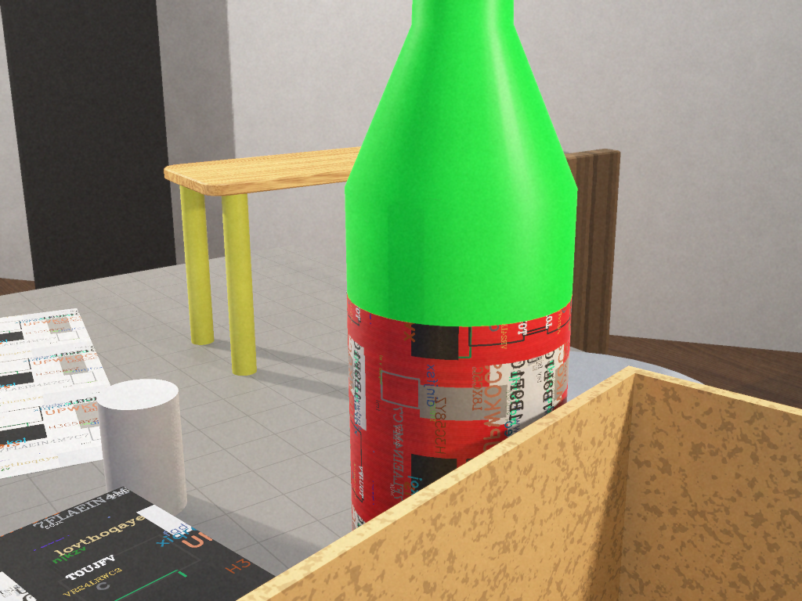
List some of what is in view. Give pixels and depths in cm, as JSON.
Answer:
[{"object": "cylinder", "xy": [143, 441], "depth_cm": 45.5}]

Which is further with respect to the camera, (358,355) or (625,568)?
(625,568)

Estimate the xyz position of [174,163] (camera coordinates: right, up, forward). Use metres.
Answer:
(-0.919, 0.557, 3.868)

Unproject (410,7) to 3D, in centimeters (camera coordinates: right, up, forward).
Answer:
(3.5, 104.5, 340.2)

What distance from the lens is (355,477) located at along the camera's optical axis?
1.086 feet

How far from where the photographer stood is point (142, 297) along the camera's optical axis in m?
0.83

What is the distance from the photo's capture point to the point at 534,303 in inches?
11.55

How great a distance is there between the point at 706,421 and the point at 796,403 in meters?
2.84

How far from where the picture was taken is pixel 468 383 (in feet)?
0.96

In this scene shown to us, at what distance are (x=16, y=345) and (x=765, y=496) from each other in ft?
1.88

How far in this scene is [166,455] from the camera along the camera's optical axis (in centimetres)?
46.4

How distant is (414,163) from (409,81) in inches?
1.04

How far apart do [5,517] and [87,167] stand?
9.344 ft

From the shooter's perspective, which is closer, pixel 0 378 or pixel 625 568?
pixel 625 568

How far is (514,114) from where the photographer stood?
28.5 centimetres

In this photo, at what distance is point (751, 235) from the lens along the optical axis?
3277mm

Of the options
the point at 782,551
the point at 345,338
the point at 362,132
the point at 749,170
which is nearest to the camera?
the point at 782,551

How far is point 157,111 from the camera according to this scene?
3243 millimetres
